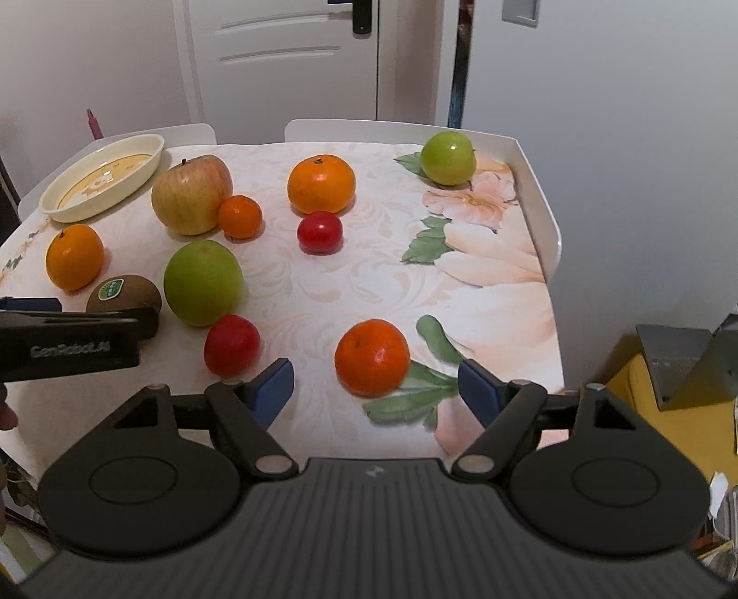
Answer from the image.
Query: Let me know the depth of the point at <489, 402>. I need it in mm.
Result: It's 106 mm away.
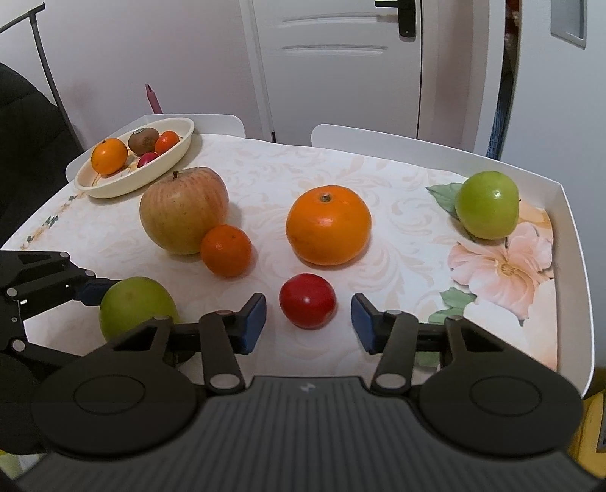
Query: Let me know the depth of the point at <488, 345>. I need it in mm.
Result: It's 67 mm away.
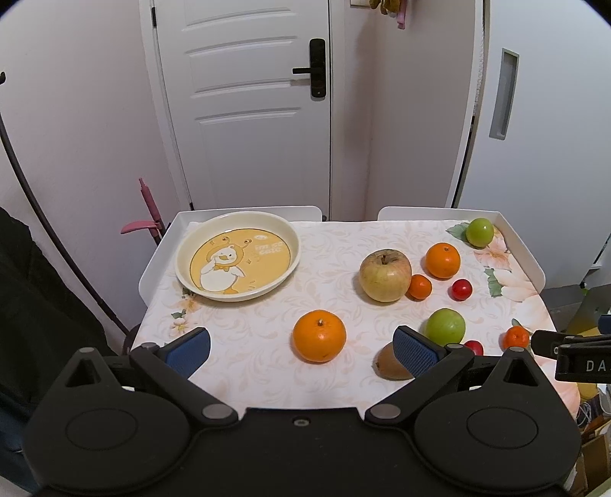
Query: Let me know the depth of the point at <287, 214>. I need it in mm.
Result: It's 501 mm away.
